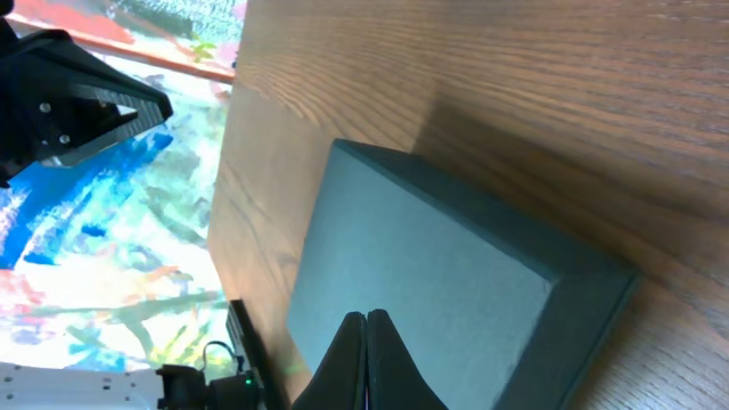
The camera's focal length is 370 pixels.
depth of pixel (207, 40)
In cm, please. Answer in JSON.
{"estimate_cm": 106.2}

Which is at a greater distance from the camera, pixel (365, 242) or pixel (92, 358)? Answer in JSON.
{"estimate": "pixel (92, 358)"}

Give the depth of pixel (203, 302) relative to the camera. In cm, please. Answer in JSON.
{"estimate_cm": 141.4}

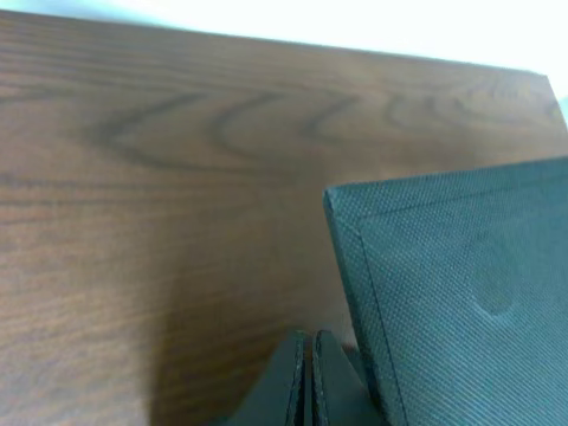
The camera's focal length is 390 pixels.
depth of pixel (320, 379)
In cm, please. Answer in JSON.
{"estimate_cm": 6.8}

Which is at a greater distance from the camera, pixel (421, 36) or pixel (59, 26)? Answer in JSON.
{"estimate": "pixel (421, 36)"}

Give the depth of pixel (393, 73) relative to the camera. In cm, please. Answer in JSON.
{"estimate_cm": 51.6}

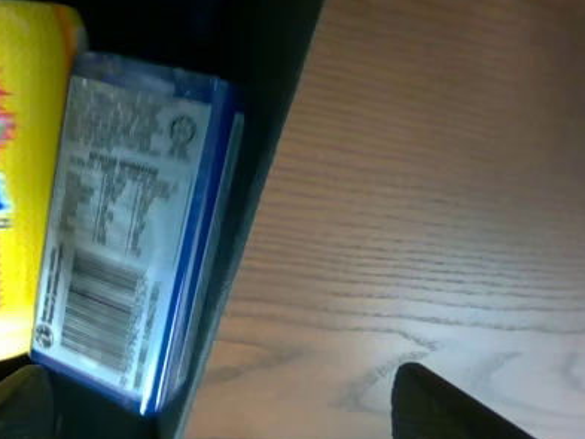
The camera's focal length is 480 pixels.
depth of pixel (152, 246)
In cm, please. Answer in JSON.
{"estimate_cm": 10.2}

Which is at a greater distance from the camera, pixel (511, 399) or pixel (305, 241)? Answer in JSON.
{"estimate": "pixel (511, 399)"}

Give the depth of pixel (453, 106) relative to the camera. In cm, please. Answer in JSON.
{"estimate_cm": 22.5}

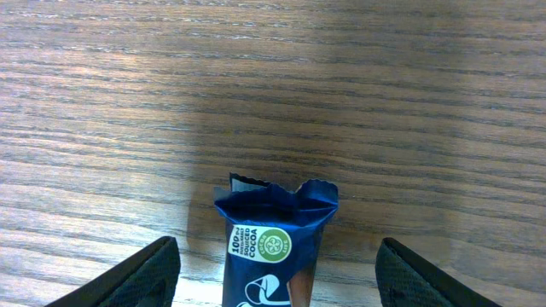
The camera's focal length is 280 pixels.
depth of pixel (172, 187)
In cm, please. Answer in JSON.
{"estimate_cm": 10.7}

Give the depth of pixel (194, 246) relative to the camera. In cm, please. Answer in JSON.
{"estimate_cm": 10.8}

